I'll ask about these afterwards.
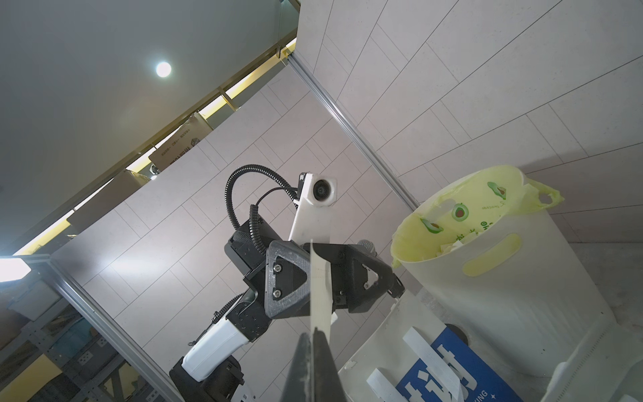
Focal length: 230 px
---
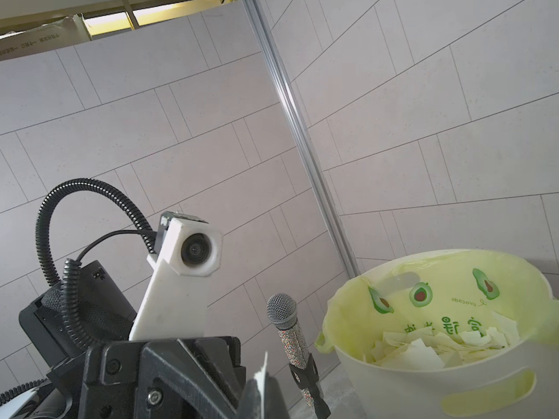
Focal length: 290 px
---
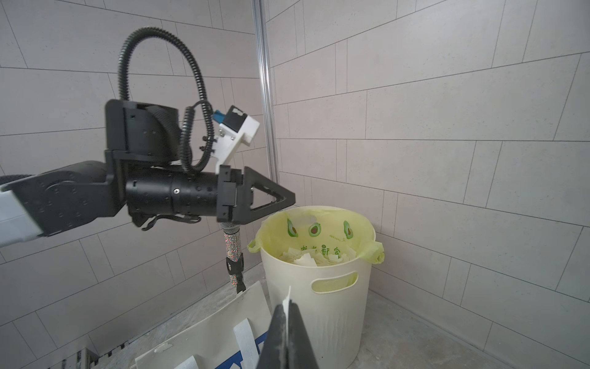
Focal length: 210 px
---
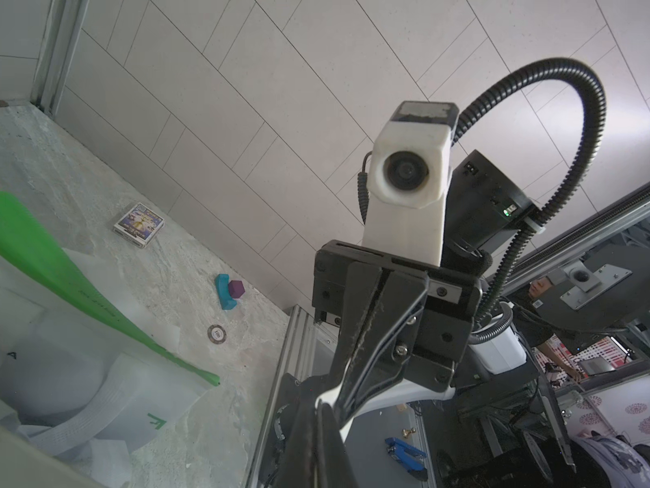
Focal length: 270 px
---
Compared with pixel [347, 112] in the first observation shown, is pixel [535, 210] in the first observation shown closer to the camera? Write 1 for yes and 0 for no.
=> 1
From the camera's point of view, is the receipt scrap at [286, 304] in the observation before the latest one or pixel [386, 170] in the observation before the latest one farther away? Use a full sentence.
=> Of pixel [386, 170] in the observation before the latest one and the receipt scrap at [286, 304] in the observation before the latest one, the one with the larger depth is pixel [386, 170] in the observation before the latest one.
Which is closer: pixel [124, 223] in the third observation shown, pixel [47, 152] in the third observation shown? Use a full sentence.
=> For pixel [124, 223] in the third observation shown versus pixel [47, 152] in the third observation shown, closer to the camera is pixel [47, 152] in the third observation shown.
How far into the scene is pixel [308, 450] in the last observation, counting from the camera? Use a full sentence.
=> Pixel [308, 450] in the last observation is at a depth of 6.7 centimetres.
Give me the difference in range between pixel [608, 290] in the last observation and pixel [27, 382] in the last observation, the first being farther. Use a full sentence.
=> The range offset of pixel [608, 290] in the last observation beyond pixel [27, 382] in the last observation is 33.2 centimetres.
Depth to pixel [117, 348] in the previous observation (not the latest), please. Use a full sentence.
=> From the lens, pixel [117, 348] in the previous observation (not the latest) is about 62.3 centimetres away.
